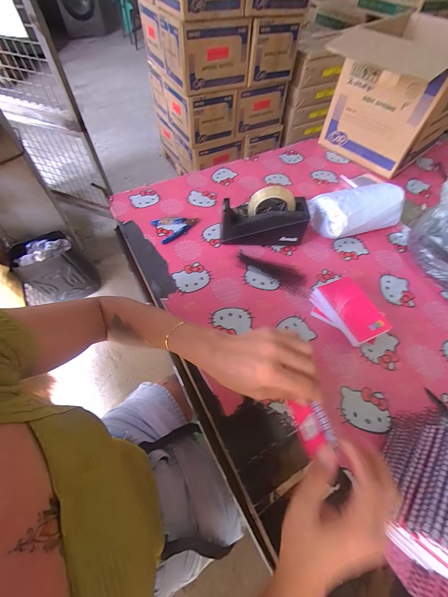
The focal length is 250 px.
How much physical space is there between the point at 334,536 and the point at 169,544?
0.308 metres

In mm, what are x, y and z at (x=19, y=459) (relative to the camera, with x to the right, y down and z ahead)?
(-163, 128, 200)

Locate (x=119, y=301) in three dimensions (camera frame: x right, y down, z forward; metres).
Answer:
(-0.165, 0.004, 0.397)

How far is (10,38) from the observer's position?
4.004ft

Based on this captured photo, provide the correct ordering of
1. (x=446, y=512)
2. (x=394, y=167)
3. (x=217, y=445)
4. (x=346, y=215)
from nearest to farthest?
1. (x=446, y=512)
2. (x=217, y=445)
3. (x=346, y=215)
4. (x=394, y=167)

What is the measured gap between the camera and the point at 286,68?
175.5cm

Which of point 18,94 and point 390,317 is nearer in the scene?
point 390,317

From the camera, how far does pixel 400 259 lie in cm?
63.0

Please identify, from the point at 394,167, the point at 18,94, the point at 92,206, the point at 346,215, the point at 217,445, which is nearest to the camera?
the point at 217,445

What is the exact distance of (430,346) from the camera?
1.646ft

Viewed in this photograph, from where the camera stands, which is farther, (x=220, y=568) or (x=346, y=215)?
(x=220, y=568)

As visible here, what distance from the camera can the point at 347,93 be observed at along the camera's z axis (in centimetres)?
78.5

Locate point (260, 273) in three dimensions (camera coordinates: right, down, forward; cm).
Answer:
(8.5, -5.7, 58.2)

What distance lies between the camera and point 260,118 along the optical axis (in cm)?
191.7

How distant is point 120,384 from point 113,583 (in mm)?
1242

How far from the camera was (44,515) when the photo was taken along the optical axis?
0.195 m

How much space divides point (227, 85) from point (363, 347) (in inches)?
76.47

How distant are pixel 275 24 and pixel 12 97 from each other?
5.342ft

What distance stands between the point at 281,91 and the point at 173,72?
81.2 centimetres

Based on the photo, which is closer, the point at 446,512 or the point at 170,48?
the point at 446,512

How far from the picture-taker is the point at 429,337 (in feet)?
1.685

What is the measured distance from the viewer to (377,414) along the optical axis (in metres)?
0.429

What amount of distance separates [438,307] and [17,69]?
2.212 meters
